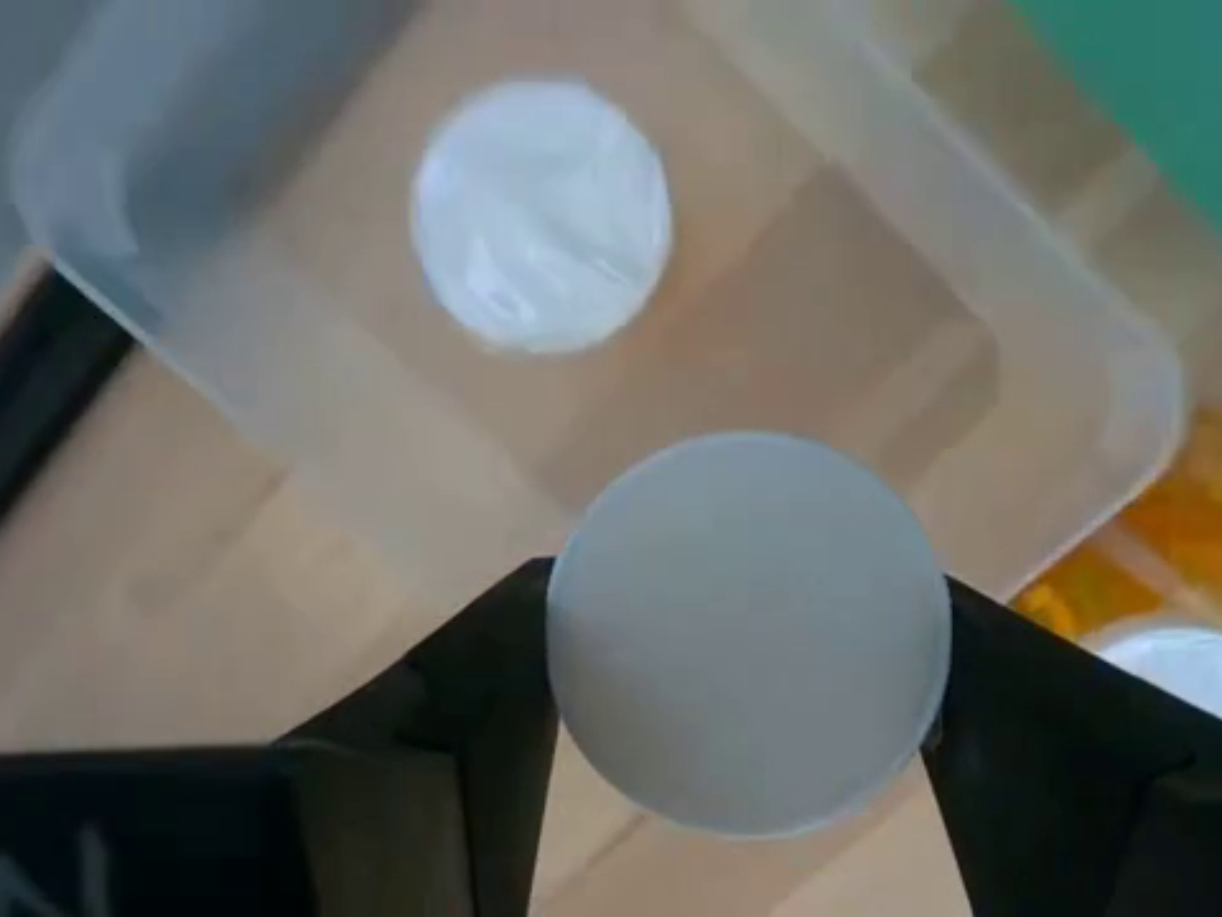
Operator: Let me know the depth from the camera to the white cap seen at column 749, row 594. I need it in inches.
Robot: 3.5 in
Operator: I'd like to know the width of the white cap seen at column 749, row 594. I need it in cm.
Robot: 4.3 cm
